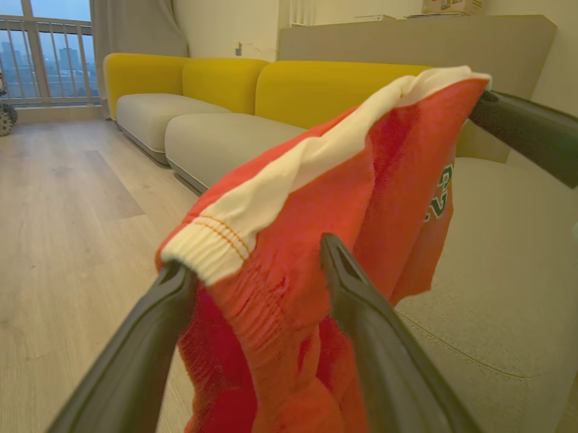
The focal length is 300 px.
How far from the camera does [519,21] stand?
3.540 ft

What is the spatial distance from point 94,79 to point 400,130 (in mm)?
4090

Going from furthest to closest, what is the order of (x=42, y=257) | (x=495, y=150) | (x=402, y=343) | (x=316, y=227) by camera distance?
(x=495, y=150) > (x=42, y=257) > (x=316, y=227) > (x=402, y=343)

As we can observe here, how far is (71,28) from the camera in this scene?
2.853m

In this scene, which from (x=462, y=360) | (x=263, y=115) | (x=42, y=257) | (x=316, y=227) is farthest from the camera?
(x=263, y=115)

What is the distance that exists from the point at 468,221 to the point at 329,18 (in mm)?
2030

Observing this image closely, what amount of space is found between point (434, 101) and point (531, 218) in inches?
27.20

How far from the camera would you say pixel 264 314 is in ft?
0.343

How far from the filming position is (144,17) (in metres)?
2.913

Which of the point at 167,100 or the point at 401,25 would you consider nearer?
the point at 401,25

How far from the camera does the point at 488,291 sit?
1.407 ft

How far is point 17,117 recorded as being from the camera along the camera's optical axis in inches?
105.08

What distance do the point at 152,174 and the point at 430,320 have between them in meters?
1.729

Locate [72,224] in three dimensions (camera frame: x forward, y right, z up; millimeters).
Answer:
(1152, -901, -32)

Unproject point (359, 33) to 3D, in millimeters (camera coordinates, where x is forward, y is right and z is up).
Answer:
(1561, 374, 984)

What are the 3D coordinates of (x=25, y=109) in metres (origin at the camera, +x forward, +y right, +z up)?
(2.723, -2.700, 1.102)

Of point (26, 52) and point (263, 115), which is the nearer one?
point (263, 115)

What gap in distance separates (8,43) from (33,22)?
33.1cm

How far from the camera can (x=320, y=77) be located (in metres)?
1.484

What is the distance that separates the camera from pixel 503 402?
0.353 meters

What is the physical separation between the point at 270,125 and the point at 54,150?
173.8 cm

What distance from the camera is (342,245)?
0.103 meters

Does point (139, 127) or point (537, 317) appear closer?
point (537, 317)
